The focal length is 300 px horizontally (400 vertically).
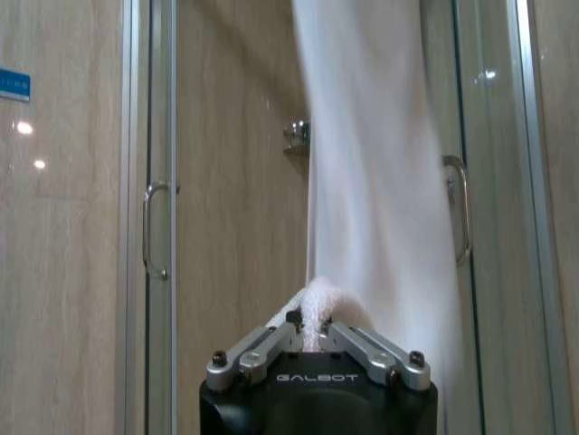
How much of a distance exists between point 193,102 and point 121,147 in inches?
11.01

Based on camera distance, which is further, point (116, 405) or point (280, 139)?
point (280, 139)

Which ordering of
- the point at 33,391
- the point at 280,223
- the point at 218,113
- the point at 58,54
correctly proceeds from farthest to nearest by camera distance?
the point at 280,223 > the point at 218,113 > the point at 58,54 > the point at 33,391

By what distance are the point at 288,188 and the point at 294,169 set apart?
0.079m

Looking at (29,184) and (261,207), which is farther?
(261,207)

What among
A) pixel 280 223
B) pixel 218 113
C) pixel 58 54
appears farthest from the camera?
pixel 280 223

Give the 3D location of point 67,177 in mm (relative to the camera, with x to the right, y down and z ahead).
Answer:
(-687, -105, 884)

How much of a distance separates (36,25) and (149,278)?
74.8 cm

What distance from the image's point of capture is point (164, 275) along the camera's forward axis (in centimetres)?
61.0

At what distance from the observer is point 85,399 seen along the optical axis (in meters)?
0.861

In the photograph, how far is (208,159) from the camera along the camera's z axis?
3.710ft

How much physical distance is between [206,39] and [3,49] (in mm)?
607

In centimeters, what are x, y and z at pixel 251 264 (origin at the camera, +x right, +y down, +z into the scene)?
(-16.8, 12.6, 120.4)

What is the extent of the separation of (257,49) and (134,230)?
0.788 metres

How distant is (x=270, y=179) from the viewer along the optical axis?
4.256ft

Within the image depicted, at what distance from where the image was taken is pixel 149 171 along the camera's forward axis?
0.653 m

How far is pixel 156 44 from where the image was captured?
0.663 metres

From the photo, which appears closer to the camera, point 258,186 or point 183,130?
point 183,130

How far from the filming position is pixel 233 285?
1150 mm

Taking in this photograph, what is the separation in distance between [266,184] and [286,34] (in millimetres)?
558

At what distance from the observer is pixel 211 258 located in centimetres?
110.9

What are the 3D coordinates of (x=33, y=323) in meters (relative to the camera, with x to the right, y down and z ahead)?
(-0.723, 0.209, 0.811)

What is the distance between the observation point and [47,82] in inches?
34.65
